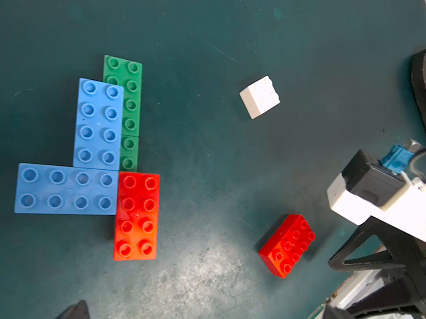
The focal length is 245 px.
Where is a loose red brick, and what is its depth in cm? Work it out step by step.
Location: (287, 245)
Edge pixels: (268, 268), (307, 222)
Size in pixels = sqrt((307 - 268)**2 + (268 - 222)**2) = 60 px
Physical size ~ 6.6 cm
Depth = focal length * physical size / size in pixels = 245 * 6.6 / 60 = 26.9 cm
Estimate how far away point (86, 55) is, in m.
0.218
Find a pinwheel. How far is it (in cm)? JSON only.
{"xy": [102, 161], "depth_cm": 18.0}
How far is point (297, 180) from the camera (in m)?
0.306
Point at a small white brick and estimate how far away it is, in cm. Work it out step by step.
Location: (259, 97)
Edge pixels: (245, 105), (274, 89)
Size in pixels = sqrt((274 - 245)**2 + (105 - 89)**2) = 33 px
Physical size ~ 3.7 cm
Depth = focal length * physical size / size in pixels = 245 * 3.7 / 33 = 27.5 cm
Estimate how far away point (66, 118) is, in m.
0.208
